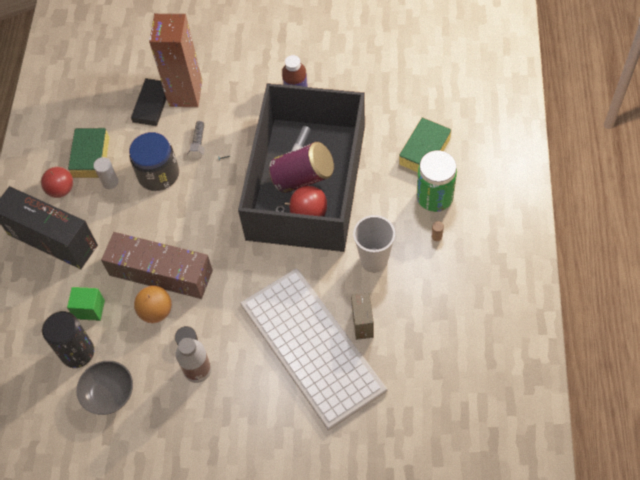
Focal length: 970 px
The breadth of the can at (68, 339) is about 0.2 feet.
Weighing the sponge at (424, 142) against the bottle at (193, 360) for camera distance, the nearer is the bottle.
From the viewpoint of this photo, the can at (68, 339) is 5.6 feet away.
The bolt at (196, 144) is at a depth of 6.6 feet.
